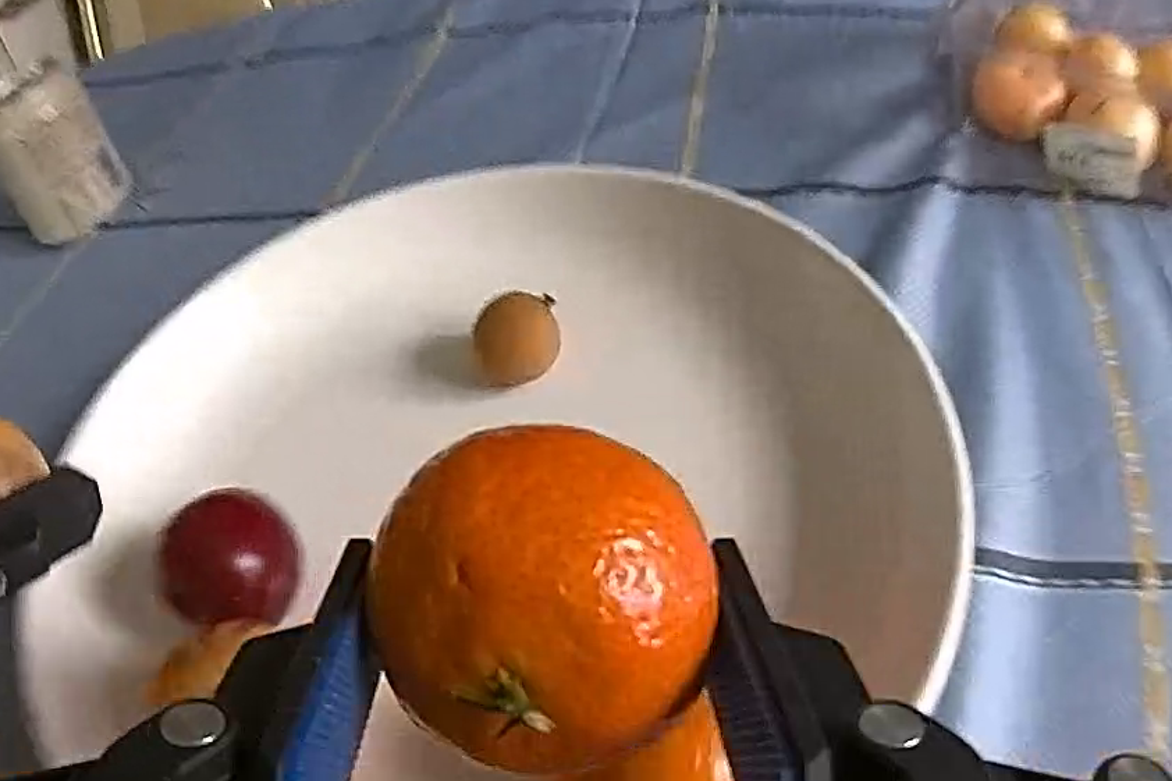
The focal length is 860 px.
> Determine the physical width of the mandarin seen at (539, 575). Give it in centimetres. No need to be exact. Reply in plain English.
The real-world width of the mandarin seen at (539, 575) is close to 4 centimetres.
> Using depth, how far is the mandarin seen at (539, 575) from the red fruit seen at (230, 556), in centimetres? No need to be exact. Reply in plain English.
The red fruit seen at (230, 556) lies at a distance from the mandarin seen at (539, 575) of about 14 centimetres.
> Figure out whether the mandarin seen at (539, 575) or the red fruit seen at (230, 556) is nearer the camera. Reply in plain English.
Out of the red fruit seen at (230, 556) and the mandarin seen at (539, 575), closest to the camera is the mandarin.
